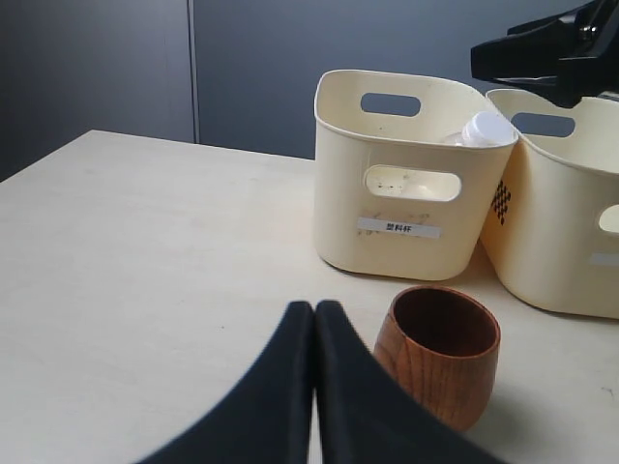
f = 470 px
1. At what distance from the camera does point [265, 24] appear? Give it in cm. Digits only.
108.3
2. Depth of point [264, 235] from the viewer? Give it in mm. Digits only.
540
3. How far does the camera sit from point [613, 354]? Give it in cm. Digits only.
42.3
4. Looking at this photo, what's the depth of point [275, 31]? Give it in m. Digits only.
1.087
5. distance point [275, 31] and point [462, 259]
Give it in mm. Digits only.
791
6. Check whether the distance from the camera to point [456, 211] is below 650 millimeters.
Yes.
